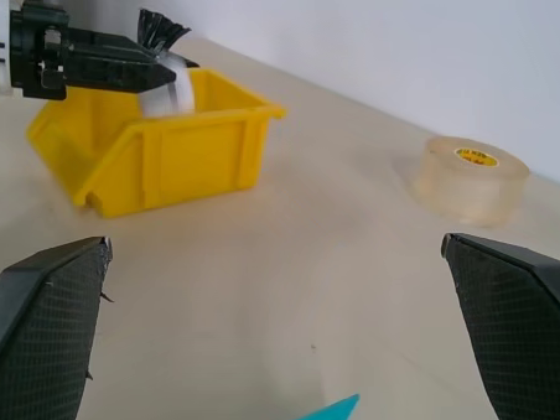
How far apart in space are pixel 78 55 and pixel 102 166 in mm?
75

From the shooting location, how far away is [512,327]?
0.080 metres

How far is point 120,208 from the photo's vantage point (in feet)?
1.234

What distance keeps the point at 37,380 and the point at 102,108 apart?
1.293 ft

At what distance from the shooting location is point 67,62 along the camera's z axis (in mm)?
306

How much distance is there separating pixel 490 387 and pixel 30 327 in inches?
3.02

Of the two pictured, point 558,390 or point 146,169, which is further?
point 146,169

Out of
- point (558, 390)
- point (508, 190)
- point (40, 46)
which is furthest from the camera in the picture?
point (508, 190)

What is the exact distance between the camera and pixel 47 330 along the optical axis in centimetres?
6.9

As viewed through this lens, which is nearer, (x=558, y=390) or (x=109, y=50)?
(x=558, y=390)

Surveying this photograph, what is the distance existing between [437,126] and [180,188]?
0.424 meters

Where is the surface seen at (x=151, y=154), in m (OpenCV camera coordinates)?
(-0.094, -0.041, 0.354)

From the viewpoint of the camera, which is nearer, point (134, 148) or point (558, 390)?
point (558, 390)

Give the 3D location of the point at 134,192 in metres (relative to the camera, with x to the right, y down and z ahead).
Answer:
(-0.112, -0.013, 0.371)

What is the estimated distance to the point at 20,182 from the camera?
0.412m

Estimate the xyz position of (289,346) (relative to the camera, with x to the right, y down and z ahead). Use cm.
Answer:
(0.5, 8.4, 29.7)

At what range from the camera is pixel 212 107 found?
18.84 inches

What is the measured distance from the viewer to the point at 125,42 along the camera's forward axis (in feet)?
1.084

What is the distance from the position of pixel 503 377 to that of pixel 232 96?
40.4 cm

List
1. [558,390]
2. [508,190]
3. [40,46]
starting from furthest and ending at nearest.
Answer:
[508,190] > [40,46] > [558,390]

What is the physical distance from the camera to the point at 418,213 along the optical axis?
485 millimetres

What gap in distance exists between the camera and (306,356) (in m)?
0.293

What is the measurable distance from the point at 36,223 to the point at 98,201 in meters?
0.052
